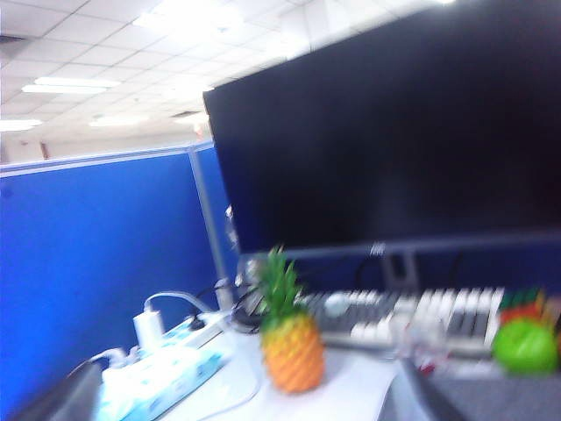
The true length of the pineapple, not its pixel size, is 8.8 in.
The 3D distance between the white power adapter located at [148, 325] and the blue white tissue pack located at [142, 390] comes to 8.4 in.
